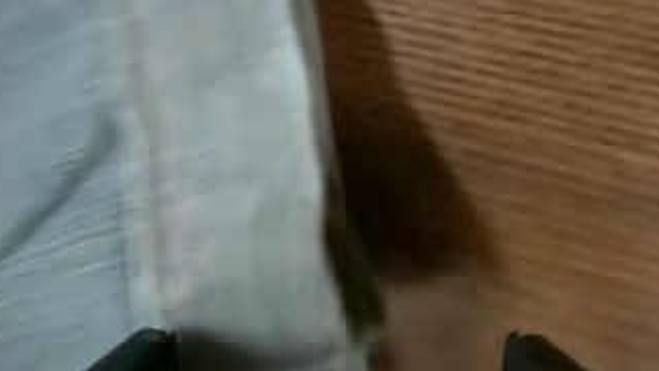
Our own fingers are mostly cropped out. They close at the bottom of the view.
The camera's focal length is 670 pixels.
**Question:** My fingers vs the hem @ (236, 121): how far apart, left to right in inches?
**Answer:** Left: 0.8 in.

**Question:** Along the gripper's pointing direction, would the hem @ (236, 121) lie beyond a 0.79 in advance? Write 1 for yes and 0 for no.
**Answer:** 1

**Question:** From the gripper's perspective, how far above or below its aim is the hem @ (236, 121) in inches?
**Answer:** Up: 0.8 in.

